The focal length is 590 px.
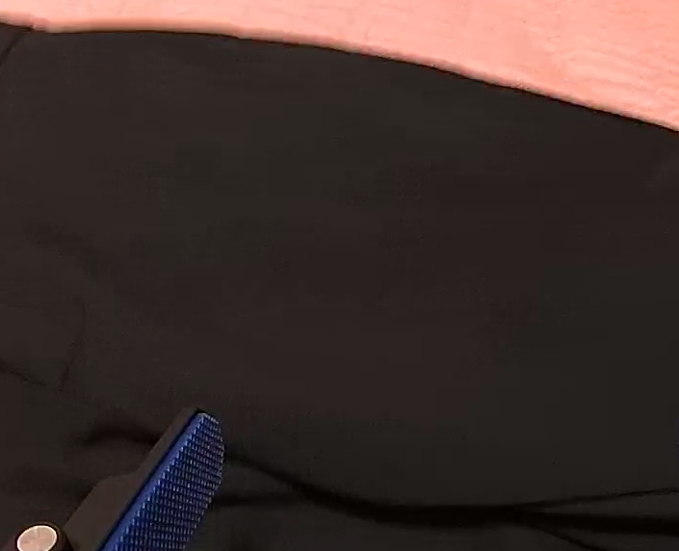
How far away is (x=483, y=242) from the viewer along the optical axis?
0.238 metres

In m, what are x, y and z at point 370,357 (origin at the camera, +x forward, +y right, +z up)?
(0.203, 0.010, -0.028)

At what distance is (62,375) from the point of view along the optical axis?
0.632ft

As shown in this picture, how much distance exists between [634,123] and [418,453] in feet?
0.717

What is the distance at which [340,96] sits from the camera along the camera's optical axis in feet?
0.936

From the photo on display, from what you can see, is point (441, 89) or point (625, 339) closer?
point (625, 339)

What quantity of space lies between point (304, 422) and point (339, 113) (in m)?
0.154

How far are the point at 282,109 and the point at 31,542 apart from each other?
23.8cm

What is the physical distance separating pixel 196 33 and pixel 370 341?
21.5cm

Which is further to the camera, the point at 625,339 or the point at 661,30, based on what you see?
the point at 661,30

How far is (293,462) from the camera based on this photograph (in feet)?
0.587

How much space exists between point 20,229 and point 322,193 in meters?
0.134

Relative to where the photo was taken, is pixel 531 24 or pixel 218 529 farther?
pixel 531 24

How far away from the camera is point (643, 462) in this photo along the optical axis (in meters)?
0.175

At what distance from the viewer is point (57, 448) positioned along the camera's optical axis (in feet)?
0.581

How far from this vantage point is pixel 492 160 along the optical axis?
264 mm

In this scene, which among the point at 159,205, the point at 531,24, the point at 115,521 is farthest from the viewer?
the point at 531,24

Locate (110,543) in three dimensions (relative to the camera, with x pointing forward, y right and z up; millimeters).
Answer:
(76, -34, -38)

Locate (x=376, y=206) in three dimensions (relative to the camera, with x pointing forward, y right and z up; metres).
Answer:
(0.247, 0.015, 0.029)

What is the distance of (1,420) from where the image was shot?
181 mm

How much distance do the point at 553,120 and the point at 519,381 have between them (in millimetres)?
150

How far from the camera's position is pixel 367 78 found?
29.4 cm

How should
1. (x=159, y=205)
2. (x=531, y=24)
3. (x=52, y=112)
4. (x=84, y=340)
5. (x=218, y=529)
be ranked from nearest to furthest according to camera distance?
(x=218, y=529)
(x=84, y=340)
(x=159, y=205)
(x=52, y=112)
(x=531, y=24)
